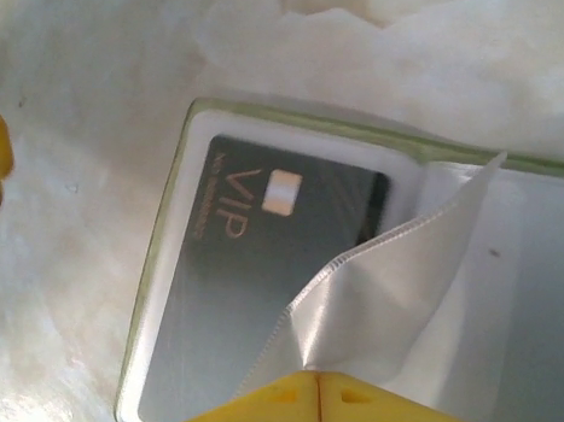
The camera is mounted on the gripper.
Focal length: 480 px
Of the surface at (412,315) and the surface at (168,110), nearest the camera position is the surface at (412,315).
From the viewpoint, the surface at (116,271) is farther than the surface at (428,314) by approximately 0.06m.
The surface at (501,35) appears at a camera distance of 0.12m.
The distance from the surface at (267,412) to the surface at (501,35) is 0.10m.
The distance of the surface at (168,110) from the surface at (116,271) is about 0.06m.
